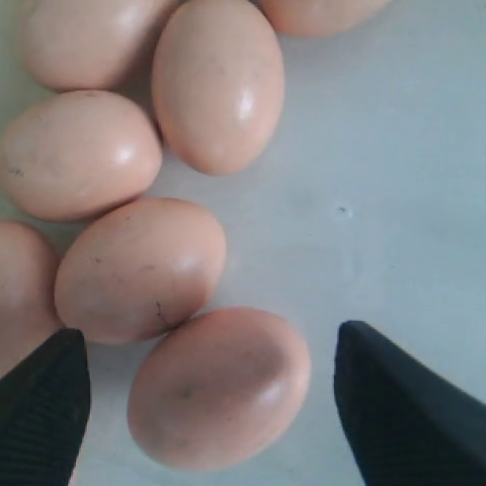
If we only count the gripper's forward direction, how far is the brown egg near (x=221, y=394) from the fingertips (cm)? Around 1.2 cm.
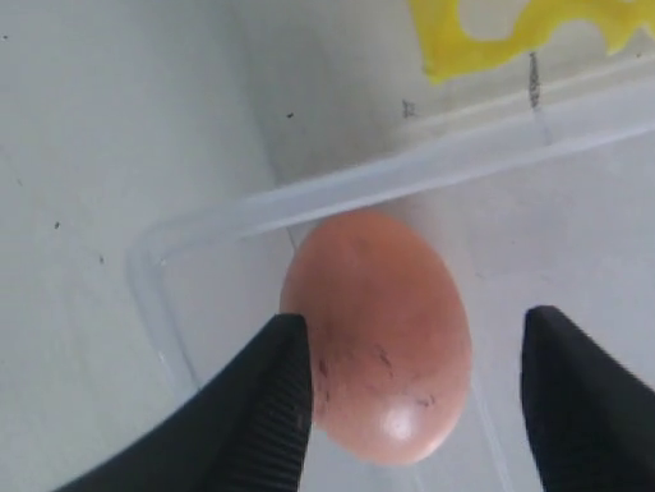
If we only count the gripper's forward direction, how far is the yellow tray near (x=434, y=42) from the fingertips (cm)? Around 3.9 cm.
